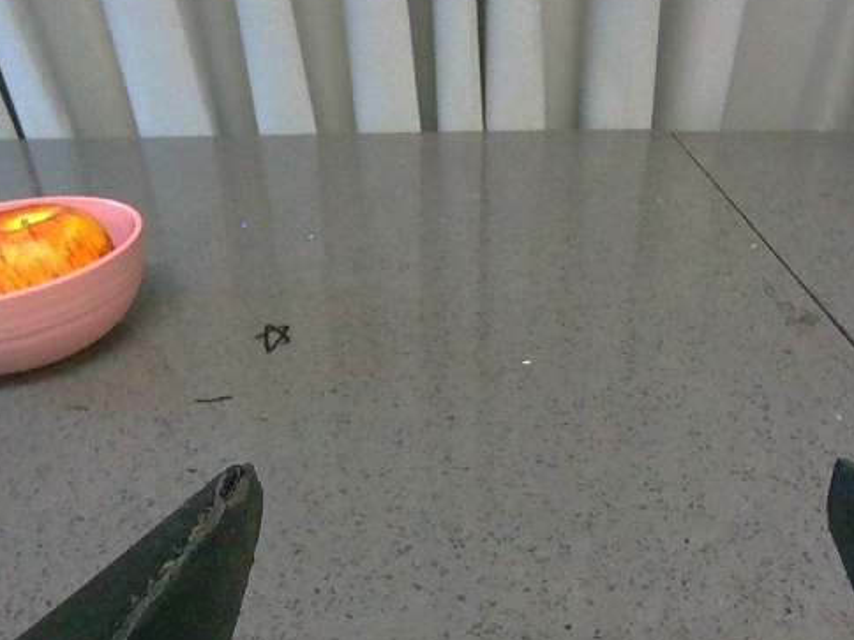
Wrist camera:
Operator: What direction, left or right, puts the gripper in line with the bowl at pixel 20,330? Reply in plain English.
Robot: Relative to the end effector, the bowl at pixel 20,330 falls on the left.
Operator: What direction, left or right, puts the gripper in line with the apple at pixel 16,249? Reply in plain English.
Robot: Relative to the end effector, the apple at pixel 16,249 falls on the left.
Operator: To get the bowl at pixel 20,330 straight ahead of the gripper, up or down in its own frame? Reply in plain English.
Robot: In the gripper's frame, the vertical direction toward the bowl at pixel 20,330 is down.
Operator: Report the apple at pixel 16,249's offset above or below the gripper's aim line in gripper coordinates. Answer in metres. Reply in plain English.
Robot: For the arm to point straight at the apple at pixel 16,249, its up/down shift in the gripper's own frame is 0.067 metres down.
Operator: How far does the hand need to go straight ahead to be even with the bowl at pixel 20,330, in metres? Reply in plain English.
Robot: The along-axis distance from the fingertips to the bowl at pixel 20,330 works out to 0.187 metres.
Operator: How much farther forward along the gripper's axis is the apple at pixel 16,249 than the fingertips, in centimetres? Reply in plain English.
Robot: The forward offset of the apple at pixel 16,249 from the gripper's fingertips along the tool axis is 22.8 centimetres.
